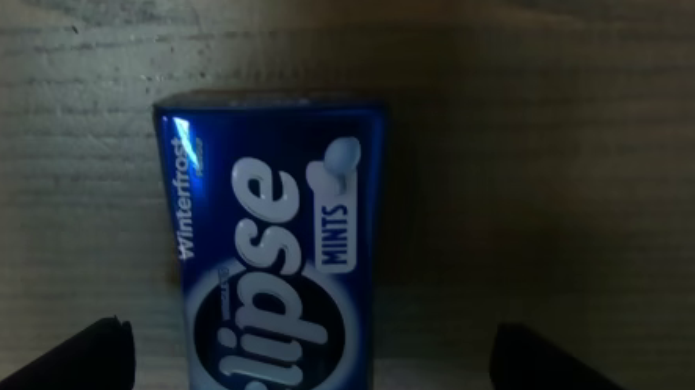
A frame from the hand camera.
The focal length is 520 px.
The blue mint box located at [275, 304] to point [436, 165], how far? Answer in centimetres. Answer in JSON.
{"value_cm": 4}
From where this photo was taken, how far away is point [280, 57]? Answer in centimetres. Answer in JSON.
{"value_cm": 10}
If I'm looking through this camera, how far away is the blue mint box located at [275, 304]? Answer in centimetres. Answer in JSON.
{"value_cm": 9}
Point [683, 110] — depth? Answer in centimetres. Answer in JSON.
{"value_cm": 11}
